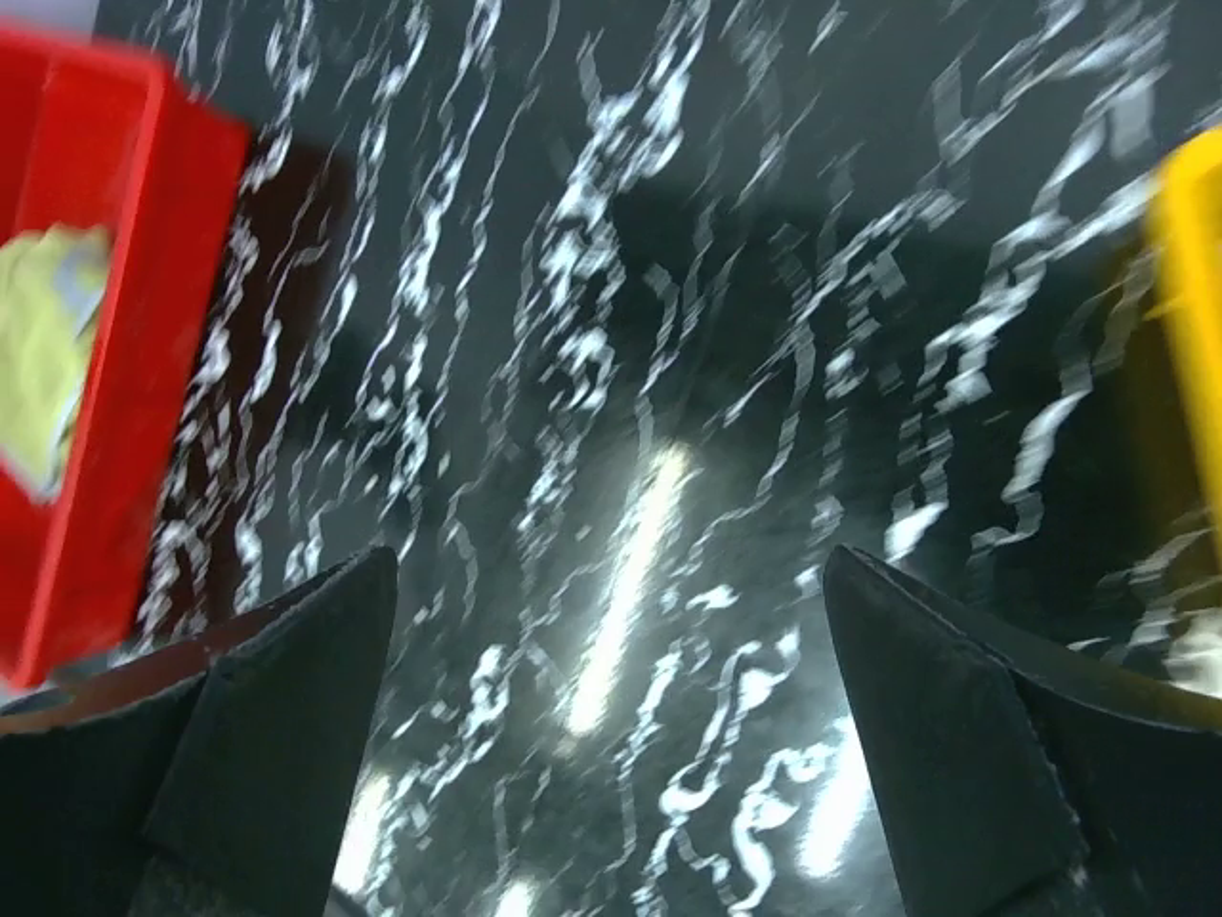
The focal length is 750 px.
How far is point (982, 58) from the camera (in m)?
0.332
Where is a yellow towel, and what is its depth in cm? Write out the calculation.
Position in the image: (52, 272)
Endpoints: (54, 228), (54, 495)
Apparent size = 495 - 228 = 267 px
Physical size ≈ 21.3 cm
Distance = focal length · physical size / apparent size = 750 · 21.3 / 267 = 59.8 cm
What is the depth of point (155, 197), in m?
0.472
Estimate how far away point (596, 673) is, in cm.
41.2
